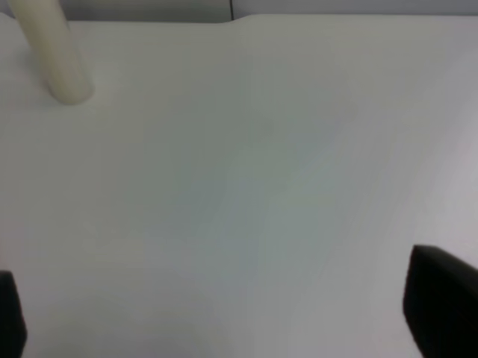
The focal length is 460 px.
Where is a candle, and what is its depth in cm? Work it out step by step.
Location: (51, 51)
Opposite edges: (35, 55), (72, 38)
Size in pixels = √((72 − 35)² + (55 − 38)²) = 41 px
Real size ≈ 3.6 cm
Depth = focal length × real size / size in pixels = 460 × 3.6 / 41 = 40.4 cm
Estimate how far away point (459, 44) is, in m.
0.502
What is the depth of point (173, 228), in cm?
37.1
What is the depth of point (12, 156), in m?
0.424
